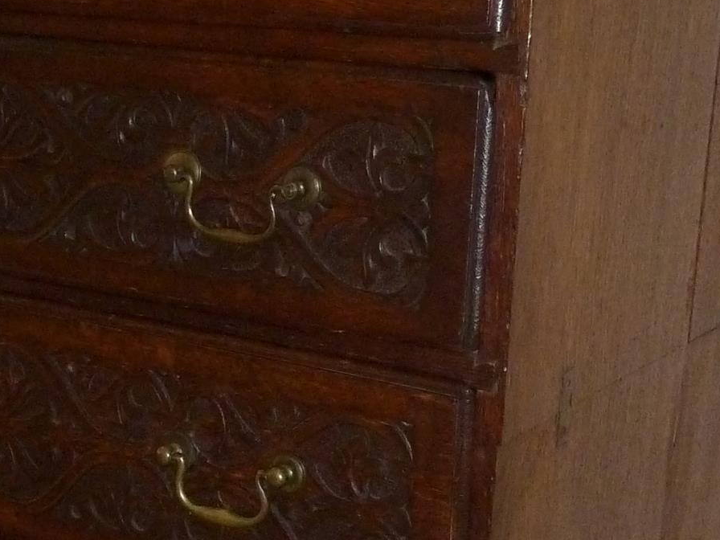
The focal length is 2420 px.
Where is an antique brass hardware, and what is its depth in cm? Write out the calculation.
Location: (276, 198)
Endpoints: (168, 186), (317, 204)
Size in pixels = sqrt((317 - 168)^2 + (204 - 186)^2) = 150 px
Actual size ≈ 10.7 cm
Depth = focal length * actual size / size in pixels = 2420 * 10.7 / 150 = 172.6 cm
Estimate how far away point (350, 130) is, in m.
1.686
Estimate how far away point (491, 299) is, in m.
1.670
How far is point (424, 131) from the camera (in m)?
1.656
